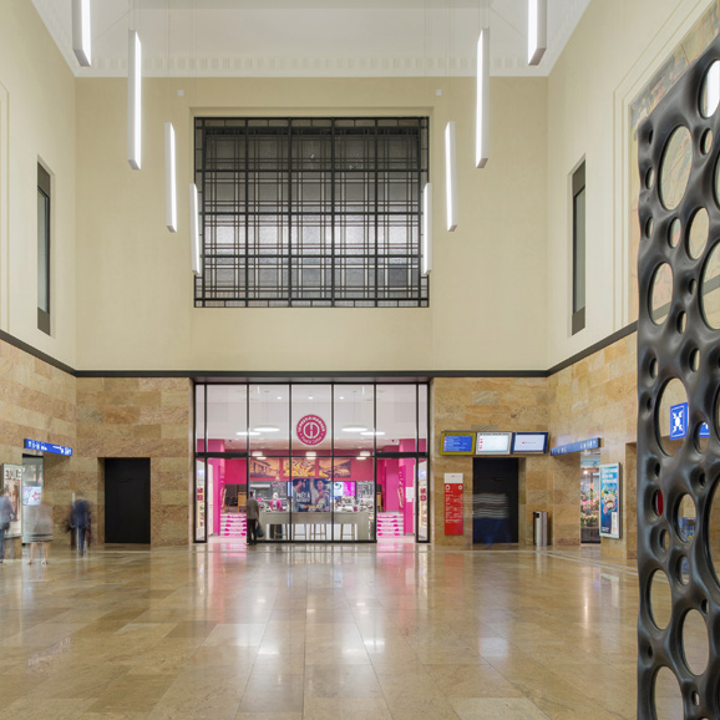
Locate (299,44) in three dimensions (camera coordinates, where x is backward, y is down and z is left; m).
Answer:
(-23.05, -9.37, 1.83)

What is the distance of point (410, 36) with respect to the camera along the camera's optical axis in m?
22.8

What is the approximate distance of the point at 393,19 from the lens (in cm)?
2217

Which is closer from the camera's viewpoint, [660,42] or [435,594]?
[435,594]

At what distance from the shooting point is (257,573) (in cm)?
1430

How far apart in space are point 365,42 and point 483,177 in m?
5.30

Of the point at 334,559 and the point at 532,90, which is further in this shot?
the point at 532,90

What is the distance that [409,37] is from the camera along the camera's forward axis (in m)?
22.8

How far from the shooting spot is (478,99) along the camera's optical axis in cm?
1307

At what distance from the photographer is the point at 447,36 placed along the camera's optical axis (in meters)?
22.5

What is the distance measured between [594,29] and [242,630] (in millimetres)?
18051

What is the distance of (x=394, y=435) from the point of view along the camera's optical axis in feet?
77.4

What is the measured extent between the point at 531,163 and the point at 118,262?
1281cm

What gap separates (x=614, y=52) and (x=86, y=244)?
49.8 ft

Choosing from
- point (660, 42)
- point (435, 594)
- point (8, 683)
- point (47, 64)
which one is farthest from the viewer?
point (47, 64)

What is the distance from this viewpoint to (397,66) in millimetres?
23725

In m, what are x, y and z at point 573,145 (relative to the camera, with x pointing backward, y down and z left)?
(-21.72, -5.89, -5.86)

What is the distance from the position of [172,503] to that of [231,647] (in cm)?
1527

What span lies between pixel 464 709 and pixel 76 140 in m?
21.8

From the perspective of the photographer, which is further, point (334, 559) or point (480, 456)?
point (480, 456)

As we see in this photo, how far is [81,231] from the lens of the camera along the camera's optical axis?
73.7 feet

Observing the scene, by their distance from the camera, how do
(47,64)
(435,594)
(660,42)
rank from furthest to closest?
(47,64) → (660,42) → (435,594)

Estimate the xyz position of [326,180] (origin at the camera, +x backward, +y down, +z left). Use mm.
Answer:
(-23677, -5525, 1046)
